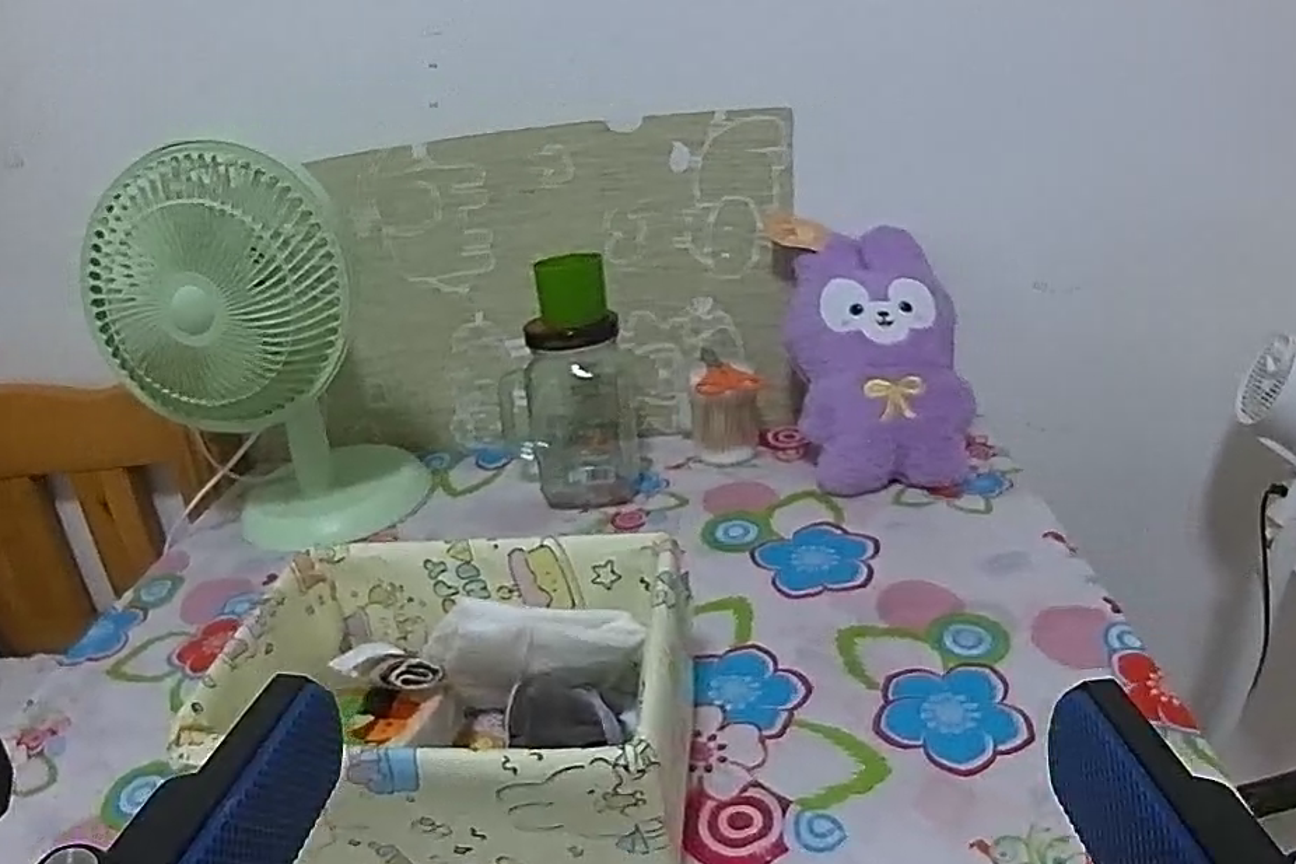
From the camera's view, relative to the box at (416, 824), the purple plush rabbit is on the right.
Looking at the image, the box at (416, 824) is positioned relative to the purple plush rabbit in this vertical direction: down.
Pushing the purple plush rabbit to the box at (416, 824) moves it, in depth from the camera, closer
